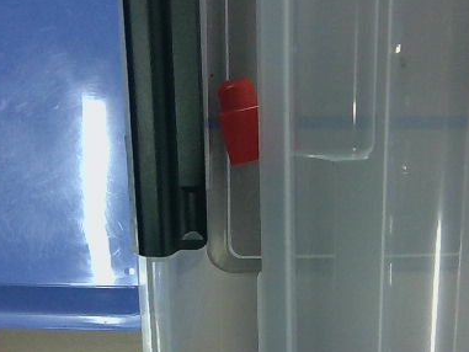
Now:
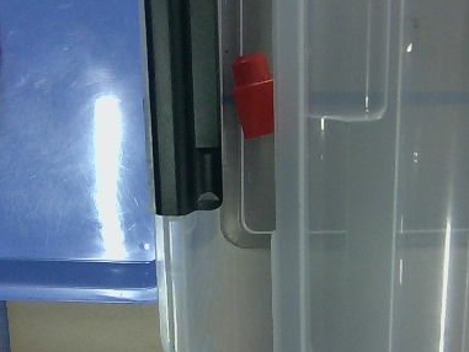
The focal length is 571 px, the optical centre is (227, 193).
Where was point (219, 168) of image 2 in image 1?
[203, 206]
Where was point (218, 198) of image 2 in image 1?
[202, 237]
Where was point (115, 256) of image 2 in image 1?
[99, 281]
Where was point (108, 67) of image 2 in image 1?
[91, 90]
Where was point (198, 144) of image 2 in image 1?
[182, 183]
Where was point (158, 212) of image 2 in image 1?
[141, 252]
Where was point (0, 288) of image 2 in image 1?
out of view
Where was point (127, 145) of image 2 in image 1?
[111, 169]
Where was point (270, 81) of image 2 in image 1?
[256, 107]
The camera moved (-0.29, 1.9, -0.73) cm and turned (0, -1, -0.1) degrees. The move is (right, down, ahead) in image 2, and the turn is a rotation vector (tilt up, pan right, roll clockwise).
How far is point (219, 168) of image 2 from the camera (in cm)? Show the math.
Same point in image 1: (203, 206)
Lens distortion: small
Corrected for the turn = (203, 206) rotated by (0, 1, 0.1) degrees = (213, 206)
Disparity in y = 206 - 168 = 38 px
Pixels from centre = 206 - 193 = 13 px
Depth = (focal length * move down - pixels from centre * move ahead) / disparity = (571 * 1.9 - 13 * (-0.73)) / 38 = (1084.9 - (-9.49)) / 38 = 1094.39 / 38 = 28.8 cm
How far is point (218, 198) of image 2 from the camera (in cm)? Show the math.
Same point in image 1: (202, 237)
Lens distortion: small
Corrected for the turn = (202, 237) rotated by (0, 1, 0.1) degrees = (212, 237)
Disparity in y = 237 - 198 = 39 px
Pixels from centre = 237 - 193 = 44 px
Depth = (focal length * move down - pixels from centre * move ahead) / disparity = (571 * 1.9 - 44 * (-0.73)) / 39 = (1084.9 - (-32.12)) / 39 = 1117.02 / 39 = 28.6 cm
